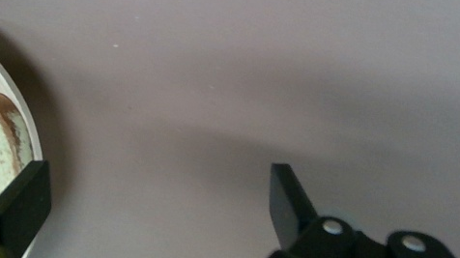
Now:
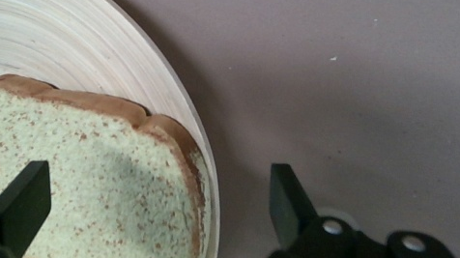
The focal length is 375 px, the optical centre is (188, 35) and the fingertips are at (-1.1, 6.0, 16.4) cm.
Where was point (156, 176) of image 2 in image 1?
out of view
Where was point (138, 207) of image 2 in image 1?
out of view
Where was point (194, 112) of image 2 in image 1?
[13, 87]
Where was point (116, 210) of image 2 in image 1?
out of view
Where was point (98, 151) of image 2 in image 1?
out of view
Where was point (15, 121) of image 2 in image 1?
out of view
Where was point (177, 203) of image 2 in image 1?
[2, 145]
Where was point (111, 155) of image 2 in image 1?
out of view
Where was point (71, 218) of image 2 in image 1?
out of view
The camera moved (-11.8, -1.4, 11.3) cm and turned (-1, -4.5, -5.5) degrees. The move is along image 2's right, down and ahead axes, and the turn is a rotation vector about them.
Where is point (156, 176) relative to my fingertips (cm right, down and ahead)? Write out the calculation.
In image 1: out of view, so can't triangulate
Depth by eye ≈ 17.8 cm
Right of the camera = (x - centre x) × depth / focal length = (156 - 188) × 17.8 / 375 = -1.5 cm
Down from the camera = (y - centre y) × depth / focal length = (176 - 35) × 17.8 / 375 = 6.7 cm
Offset = (right, down, depth) - fingertips = (-1.5, 6.7, 17.8) - (-1.1, 6.0, 16.4) = (-0.4, 0.7, 1.4) cm
Between the fingers? maybe
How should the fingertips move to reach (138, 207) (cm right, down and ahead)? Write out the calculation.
In image 1: out of view, so can't triangulate
Depth by eye ≈ 18.5 cm
Right of the camera = (x - centre x) × depth / focal length = (138 - 188) × 18.5 / 375 = -2.5 cm
Down from the camera = (y - centre y) × depth / focal length = (207 - 35) × 18.5 / 375 = 8.5 cm
Offset = (right, down, depth) - fingertips = (-2.5, 8.5, 18.5) - (-1.1, 6.0, 16.4) = (-1.4, 2.5, 2.1) cm
Between the fingers? no
